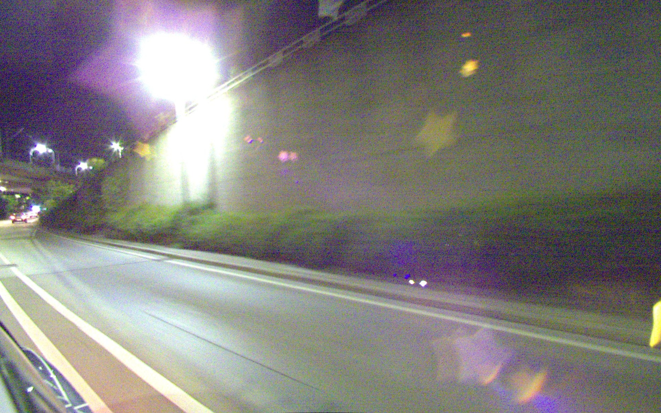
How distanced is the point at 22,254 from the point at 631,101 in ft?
51.8

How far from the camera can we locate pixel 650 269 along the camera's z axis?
14.0ft

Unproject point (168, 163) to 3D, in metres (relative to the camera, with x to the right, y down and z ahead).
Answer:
(-6.94, -1.79, 15.22)

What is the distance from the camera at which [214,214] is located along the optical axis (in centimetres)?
1127

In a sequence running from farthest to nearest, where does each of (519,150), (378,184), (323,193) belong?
1. (323,193)
2. (378,184)
3. (519,150)

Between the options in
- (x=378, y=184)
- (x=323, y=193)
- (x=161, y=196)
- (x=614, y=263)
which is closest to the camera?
(x=614, y=263)

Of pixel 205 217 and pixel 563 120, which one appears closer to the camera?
pixel 563 120

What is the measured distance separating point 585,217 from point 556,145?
5.36ft

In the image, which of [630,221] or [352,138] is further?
[352,138]

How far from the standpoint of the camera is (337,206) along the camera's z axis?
7339mm

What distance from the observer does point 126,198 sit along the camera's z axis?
19307 mm

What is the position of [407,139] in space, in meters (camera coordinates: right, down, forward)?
(1.74, -1.35, 7.30)

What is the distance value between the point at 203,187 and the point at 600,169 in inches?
463

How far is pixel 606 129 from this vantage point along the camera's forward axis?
513 centimetres

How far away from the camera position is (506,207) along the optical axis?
5.12 metres

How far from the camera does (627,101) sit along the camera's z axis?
502 centimetres

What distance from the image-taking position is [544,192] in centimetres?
501

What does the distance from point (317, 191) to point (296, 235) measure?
162 cm

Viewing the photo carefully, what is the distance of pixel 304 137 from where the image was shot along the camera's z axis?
9333mm

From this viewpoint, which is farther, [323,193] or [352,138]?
[323,193]

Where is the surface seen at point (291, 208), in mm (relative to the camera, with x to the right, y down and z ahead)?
(-838, 63, 8489)

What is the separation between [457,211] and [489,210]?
0.51m

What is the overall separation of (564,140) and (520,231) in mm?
1833
